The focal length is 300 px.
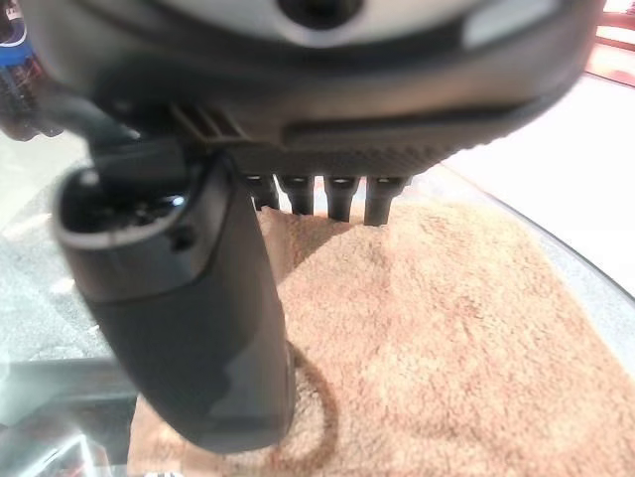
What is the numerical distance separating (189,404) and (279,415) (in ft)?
0.092

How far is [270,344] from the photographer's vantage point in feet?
0.230

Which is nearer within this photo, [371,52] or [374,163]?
[371,52]

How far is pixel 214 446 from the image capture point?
7.7 cm

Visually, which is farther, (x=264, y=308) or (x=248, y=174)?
(x=248, y=174)

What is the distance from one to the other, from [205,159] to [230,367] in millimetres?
41

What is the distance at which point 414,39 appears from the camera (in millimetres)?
43

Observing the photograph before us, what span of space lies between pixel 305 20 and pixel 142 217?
38mm

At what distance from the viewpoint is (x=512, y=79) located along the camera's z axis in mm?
47

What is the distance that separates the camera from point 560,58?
0.147 feet

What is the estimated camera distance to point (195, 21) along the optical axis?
41 millimetres

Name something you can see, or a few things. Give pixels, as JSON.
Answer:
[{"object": "tan cloth", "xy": [446, 328]}]

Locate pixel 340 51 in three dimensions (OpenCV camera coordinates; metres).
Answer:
(0.004, -0.029, 0.045)

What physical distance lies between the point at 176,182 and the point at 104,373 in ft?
0.554

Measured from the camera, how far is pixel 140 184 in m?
0.050

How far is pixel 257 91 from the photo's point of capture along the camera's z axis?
1.91 inches

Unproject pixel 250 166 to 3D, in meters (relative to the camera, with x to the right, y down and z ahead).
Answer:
(-0.020, -0.024, 0.089)

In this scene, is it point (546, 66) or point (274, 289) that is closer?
point (546, 66)
